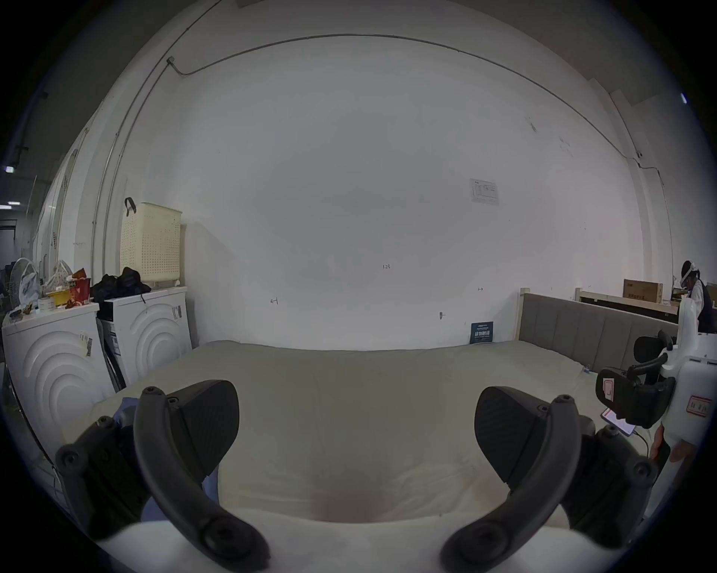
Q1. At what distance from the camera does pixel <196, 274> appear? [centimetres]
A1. 114.4 cm

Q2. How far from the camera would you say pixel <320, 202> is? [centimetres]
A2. 112.6 cm

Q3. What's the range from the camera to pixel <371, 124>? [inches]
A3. 42.7 in

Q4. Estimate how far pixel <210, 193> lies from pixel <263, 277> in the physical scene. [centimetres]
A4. 72.3 cm

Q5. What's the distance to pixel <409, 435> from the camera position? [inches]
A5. 18.6 in

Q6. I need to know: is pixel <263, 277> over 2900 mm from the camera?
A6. no

